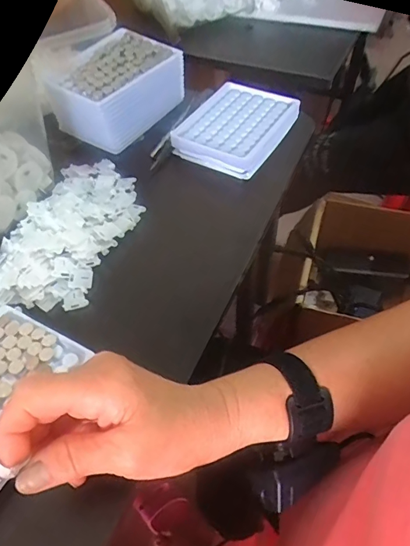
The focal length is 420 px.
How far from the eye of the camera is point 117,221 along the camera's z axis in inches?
16.12

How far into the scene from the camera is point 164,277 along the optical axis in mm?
574

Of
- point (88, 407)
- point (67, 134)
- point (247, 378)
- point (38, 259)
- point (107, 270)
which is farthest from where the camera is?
point (107, 270)

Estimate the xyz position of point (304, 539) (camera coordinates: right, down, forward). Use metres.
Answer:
(0.073, 0.195, 0.306)

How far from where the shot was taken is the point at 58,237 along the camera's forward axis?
1.253 ft

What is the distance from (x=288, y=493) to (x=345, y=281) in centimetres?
42.9

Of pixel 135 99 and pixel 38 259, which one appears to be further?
pixel 135 99

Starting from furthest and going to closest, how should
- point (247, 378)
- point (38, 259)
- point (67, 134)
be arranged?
1. point (67, 134)
2. point (38, 259)
3. point (247, 378)

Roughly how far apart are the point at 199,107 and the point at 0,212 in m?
0.248

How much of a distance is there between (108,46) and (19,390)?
0.410m

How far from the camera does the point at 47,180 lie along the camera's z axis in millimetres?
434

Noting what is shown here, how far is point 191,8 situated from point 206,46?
133mm

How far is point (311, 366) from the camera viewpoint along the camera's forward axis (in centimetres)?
30.2

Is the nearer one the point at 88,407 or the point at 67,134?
the point at 88,407

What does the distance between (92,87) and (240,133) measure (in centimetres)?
16.2

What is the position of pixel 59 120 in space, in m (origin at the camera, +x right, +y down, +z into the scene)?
(-0.177, -0.185, 0.508)

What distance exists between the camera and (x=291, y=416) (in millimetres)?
282

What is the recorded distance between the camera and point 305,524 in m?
0.321

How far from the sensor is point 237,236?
50.7 cm

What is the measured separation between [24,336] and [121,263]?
249 mm

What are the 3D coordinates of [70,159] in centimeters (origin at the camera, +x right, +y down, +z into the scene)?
(-16.2, -13.7, 50.4)

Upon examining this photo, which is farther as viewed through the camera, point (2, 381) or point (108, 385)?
point (2, 381)

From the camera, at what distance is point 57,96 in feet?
1.495
